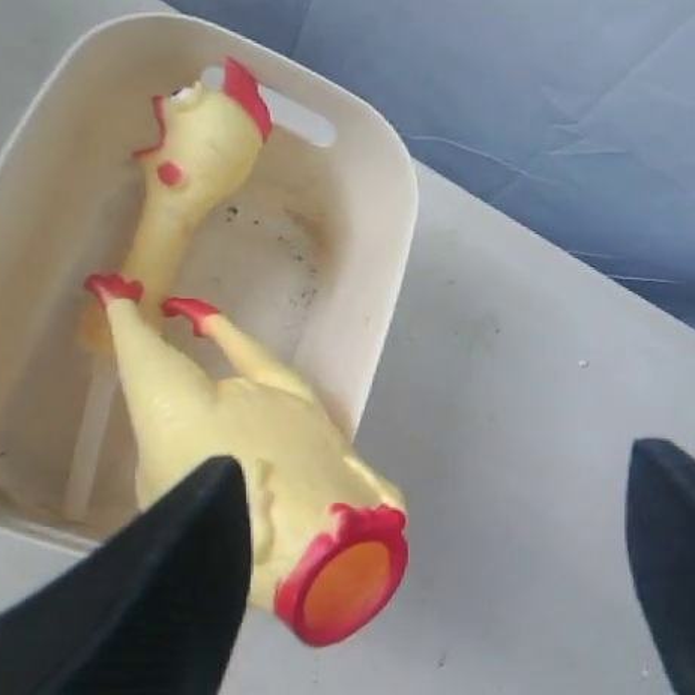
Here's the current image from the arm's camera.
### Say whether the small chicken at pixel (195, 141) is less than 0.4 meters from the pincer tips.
Yes.

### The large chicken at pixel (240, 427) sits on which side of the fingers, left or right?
Going by the photo, left.

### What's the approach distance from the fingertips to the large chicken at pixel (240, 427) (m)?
0.142 meters forward.

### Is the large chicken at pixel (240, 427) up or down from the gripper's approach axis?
You'd move down.

